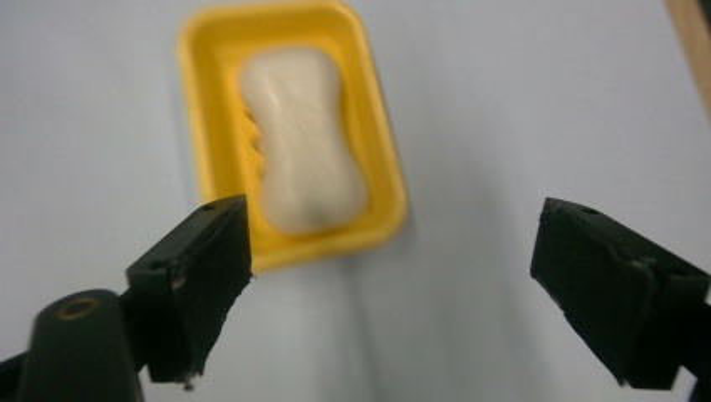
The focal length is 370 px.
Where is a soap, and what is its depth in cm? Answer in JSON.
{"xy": [314, 188], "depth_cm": 16.4}
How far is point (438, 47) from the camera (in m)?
0.237
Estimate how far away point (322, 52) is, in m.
0.180
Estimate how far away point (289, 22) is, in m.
0.189
